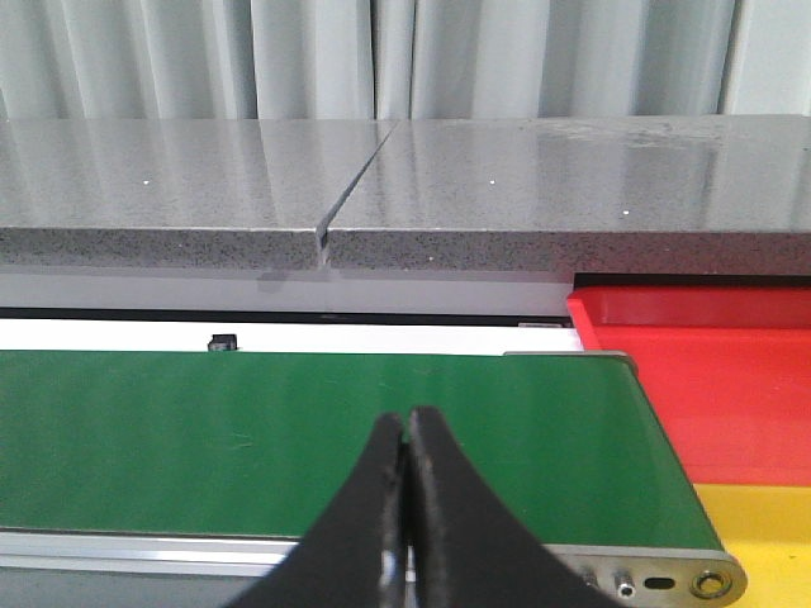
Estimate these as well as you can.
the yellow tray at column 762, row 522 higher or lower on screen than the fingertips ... Lower
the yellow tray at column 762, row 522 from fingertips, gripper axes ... Right 7 in, then down 6 in, then forward 7 in
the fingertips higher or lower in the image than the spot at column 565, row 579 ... Higher
